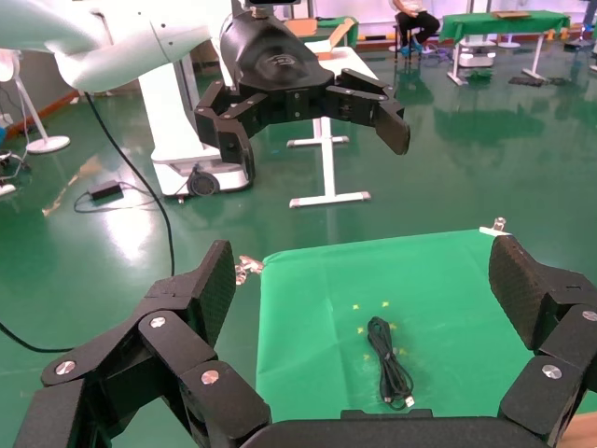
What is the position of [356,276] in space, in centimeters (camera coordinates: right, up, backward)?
(12.8, -11.5, -87.8)

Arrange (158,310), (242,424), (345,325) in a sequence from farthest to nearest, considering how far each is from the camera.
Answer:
1. (345,325)
2. (158,310)
3. (242,424)

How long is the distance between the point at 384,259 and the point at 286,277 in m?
0.227

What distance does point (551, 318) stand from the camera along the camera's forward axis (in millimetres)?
103

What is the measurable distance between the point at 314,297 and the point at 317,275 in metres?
0.068

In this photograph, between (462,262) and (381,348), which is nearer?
(381,348)

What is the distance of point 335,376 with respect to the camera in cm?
66.9

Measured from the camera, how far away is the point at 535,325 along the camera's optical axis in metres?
0.109

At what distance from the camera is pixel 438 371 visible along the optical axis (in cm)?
65.8

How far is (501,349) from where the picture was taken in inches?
26.98

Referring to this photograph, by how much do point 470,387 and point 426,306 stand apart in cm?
18.9

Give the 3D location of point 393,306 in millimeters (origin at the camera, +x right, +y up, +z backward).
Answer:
(189, -164, -794)

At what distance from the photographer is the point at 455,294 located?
0.806 metres

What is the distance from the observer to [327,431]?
0.218 ft

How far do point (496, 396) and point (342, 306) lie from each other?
31.5 centimetres

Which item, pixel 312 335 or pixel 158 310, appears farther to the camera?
pixel 312 335

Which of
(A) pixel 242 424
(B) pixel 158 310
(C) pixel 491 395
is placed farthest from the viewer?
(C) pixel 491 395

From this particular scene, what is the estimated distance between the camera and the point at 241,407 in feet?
0.249

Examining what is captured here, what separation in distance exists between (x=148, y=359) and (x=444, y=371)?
662mm

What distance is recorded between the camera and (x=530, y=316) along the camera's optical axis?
0.113 metres

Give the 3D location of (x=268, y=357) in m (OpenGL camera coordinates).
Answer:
(-0.051, -0.234, -0.715)

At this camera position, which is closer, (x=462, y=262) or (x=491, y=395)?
(x=491, y=395)

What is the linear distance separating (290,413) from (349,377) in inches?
4.39
